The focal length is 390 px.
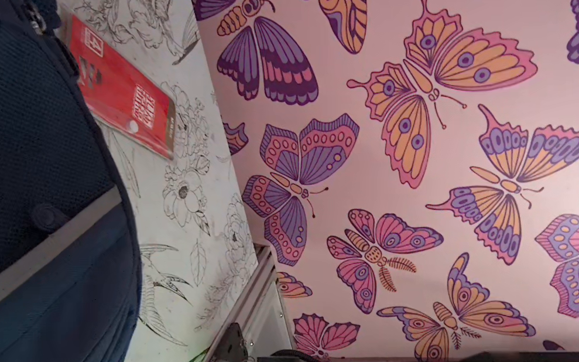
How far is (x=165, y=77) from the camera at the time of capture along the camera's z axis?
519 millimetres

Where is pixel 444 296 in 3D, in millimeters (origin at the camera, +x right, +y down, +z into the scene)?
(291, 205, 725)

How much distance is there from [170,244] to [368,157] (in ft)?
1.200

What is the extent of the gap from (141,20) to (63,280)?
1.221 feet

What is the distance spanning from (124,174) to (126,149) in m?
0.027

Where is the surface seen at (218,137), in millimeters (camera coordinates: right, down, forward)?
(-114, -59, 632)

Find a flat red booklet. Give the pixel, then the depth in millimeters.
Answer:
[120,85], 424 millimeters

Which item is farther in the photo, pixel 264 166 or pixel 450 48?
pixel 264 166

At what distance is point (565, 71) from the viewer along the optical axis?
0.583 m

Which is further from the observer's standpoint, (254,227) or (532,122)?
(254,227)

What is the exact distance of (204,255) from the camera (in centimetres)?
54.3

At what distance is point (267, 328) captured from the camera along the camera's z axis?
0.716m

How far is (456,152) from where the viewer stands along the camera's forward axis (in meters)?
0.647

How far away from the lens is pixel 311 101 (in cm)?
67.9

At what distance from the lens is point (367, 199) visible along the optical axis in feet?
2.311

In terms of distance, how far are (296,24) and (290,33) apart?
0.015m

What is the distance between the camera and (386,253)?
28.71 inches

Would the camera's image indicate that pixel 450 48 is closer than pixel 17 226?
No
